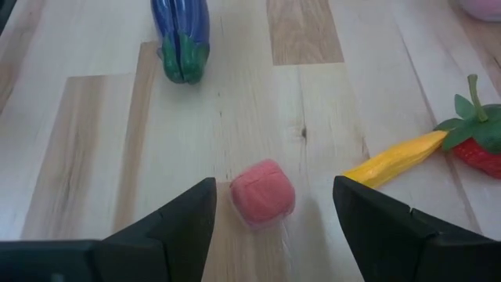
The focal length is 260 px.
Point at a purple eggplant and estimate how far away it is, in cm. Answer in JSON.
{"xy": [181, 35], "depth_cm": 13.6}
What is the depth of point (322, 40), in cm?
17.1
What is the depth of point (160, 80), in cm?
15.8
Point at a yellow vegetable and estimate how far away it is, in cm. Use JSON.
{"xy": [395, 159], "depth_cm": 12.5}
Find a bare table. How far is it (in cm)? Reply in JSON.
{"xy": [94, 125], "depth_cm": 14.5}
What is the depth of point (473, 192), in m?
0.128
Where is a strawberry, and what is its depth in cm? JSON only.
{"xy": [479, 149], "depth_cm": 11.7}
